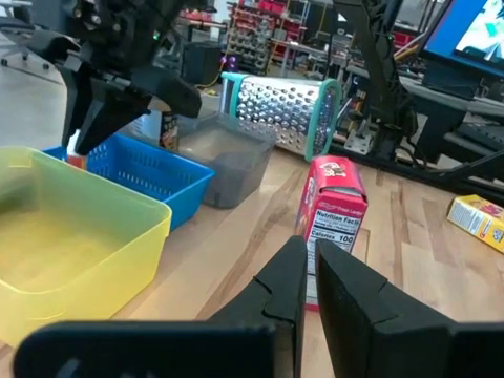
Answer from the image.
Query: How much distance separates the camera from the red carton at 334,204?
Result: Somewhere near 10.6 inches.
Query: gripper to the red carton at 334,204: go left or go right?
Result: The red carton at 334,204? right.
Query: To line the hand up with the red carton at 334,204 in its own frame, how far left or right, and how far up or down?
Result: Go 1.3 inches right and 1.8 inches down.
